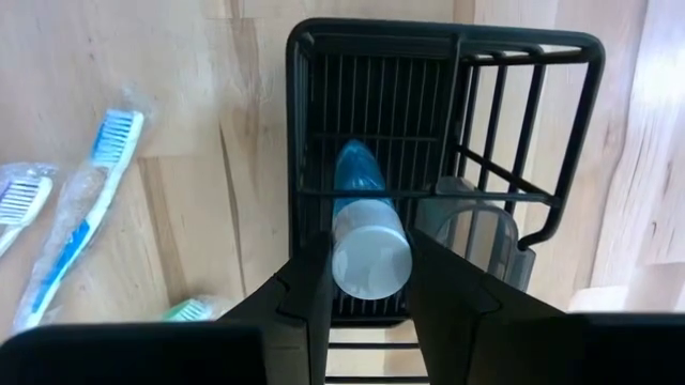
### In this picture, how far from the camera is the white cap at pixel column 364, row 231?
8.8 cm.

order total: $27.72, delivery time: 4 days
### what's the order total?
$27.72

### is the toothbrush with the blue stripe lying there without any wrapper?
no, it's in clear plastic

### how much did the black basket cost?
can't tell the basket's price from a photo.

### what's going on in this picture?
a gripper is reaching over a black rack with a blue and white tube in it, with wrapped toothbrushes lying on a wood surface to the left.

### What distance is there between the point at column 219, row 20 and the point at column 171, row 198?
9.2 cm.

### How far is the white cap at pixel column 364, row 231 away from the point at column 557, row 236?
18.3 cm.

